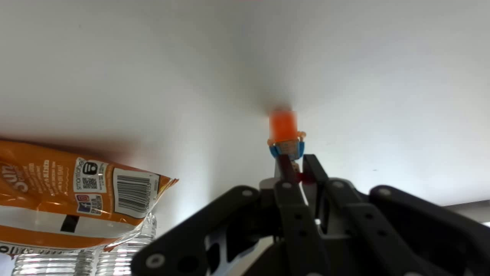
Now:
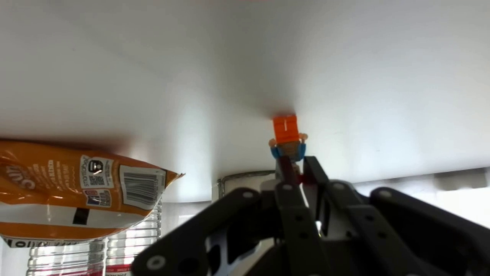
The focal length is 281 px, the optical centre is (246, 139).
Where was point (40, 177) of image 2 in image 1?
[34, 179]
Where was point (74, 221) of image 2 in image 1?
[62, 228]
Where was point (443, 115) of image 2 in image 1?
[431, 123]
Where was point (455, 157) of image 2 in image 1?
[454, 183]
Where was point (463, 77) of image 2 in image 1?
[441, 72]
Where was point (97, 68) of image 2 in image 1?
[100, 50]
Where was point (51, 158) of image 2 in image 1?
[47, 158]
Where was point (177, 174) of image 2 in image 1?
[171, 179]
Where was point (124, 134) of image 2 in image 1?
[122, 138]
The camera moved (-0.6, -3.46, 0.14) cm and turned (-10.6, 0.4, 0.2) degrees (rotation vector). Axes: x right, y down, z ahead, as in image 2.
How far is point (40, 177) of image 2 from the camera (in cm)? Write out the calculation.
Same point in image 1: (34, 179)
Lens distortion: small
Without the rotation = (34, 179) rotated by (10.6, -0.4, -0.2) degrees = (33, 128)
Disparity in y = 128 - 177 = -49 px
Pixels from centre = 128 - 139 = -11 px
Depth = (focal length * move down - pixels from centre * move ahead) / disparity = (281 * (-3.46) - (-11) * 0.14) / (-49) = (-972.26 - (-1.54)) / (-49) = -970.72 / (-49) = 19.8 cm
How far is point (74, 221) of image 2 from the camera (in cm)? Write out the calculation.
Same point in image 1: (62, 228)
Lens distortion: small
Without the rotation = (62, 228) rotated by (10.6, -0.4, -0.2) degrees = (67, 174)
Disparity in y = 174 - 221 = -47 px
Pixels from centre = 174 - 139 = 35 px
Depth = (focal length * move down - pixels from centre * move ahead) / disparity = (281 * (-3.46) - 35 * 0.14) / (-47) = (-972.26 - 4.9) / (-47) = -977.16 / (-47) = 20.8 cm
